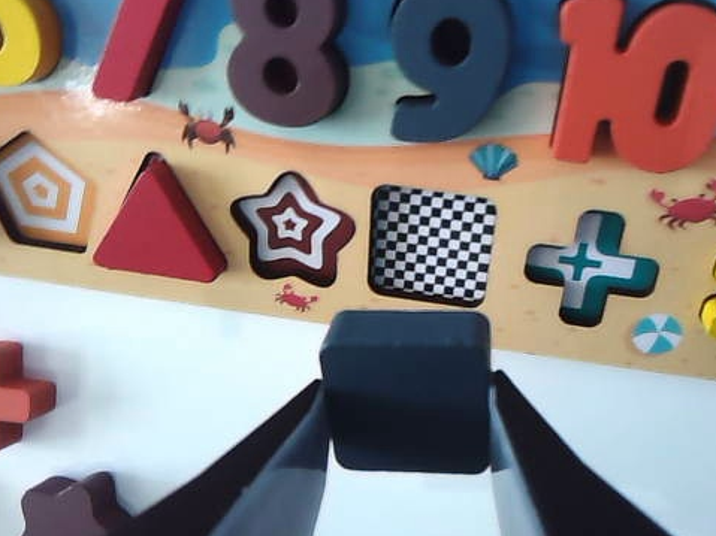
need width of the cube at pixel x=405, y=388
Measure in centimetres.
2.9 cm
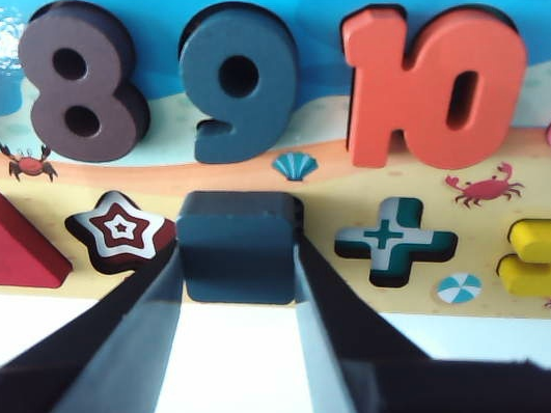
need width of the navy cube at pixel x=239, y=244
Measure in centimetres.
3.0 cm
